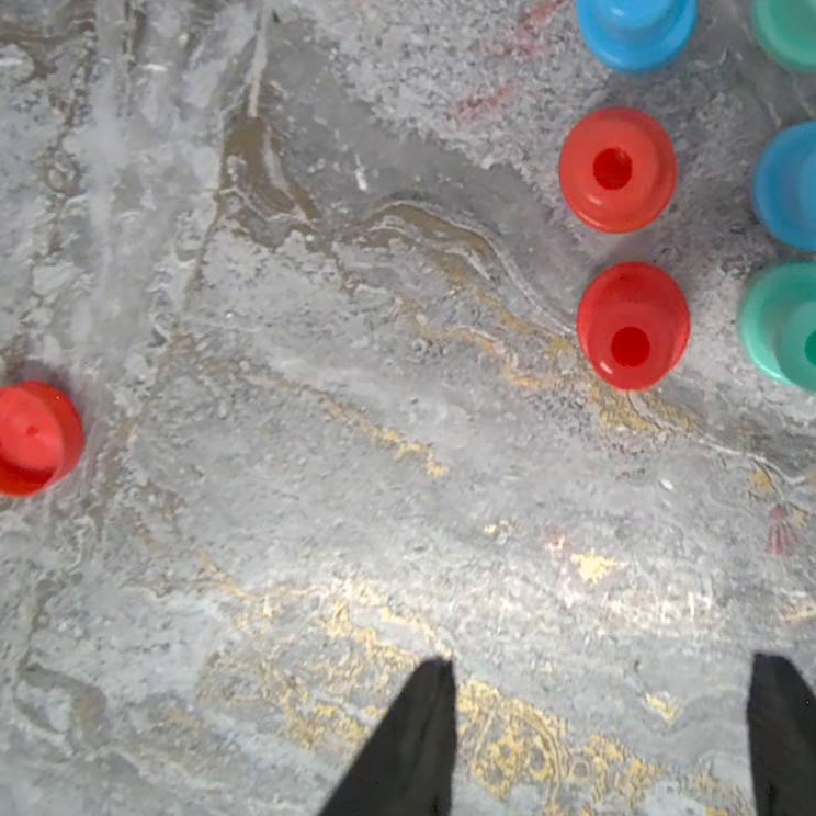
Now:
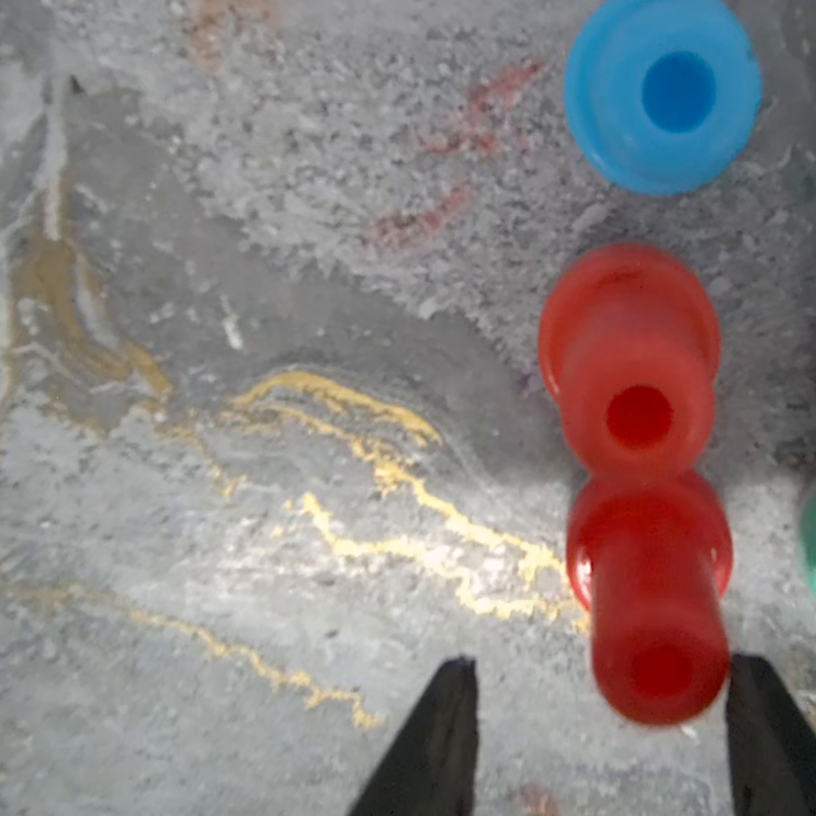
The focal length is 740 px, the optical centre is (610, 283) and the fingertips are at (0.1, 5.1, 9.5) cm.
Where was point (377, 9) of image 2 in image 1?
out of view
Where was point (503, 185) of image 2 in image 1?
[539, 78]
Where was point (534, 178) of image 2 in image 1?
[558, 72]
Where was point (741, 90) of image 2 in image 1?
out of view
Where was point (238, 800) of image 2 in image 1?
[342, 532]
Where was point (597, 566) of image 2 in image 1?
[596, 341]
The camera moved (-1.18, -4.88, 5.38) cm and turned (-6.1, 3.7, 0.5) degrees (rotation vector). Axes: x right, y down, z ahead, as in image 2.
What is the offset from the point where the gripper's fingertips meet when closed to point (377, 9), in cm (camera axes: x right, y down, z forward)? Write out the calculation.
Same point in image 1: out of view, so can't triangulate
Depth by eye ≈ 10.7 cm
Right of the camera ≈ -3.4 cm
Down from the camera ≈ -3.7 cm
Offset = (right, down, depth) - fingertips = (-3.4, -3.7, 10.7) - (0.1, 5.1, 9.5) = (-3.5, -8.8, 1.2) cm
Would closing now pinch that exact spot? no
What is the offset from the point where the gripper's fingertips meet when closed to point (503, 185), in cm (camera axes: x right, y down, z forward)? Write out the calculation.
Same point in image 1: (539, 78)
Lens distortion: small
Without the rotation = (539, 78) rotated by (6.1, -3.7, -0.5) degrees = (485, -11)
Shift in y = -11 - 185 = -196 px
Pixels from centre = -11 - 283 = -294 px
Depth = (focal length · move down - pixels from centre · move ahead) / shift = (740 · (-4.88) - (-294) · 5.38) / (-196) = (-3611.2 - (-1581.72)) / (-196) = -2029.48 / (-196) = 10.4 cm
Right of the camera = (x - centre x) · depth / focal length = (503 - 610) · 10.4 / 740 = -1.5 cm
Down from the camera = (y - centre y) · depth / focal length = (185 - 283) · 10.4 / 740 = -1.4 cm
Offset = (right, down, depth) - fingertips = (-1.5, -1.4, 10.4) - (0.1, 5.1, 9.5) = (-1.6, -6.5, 0.9) cm
Would closing now pinch that exact spot? no
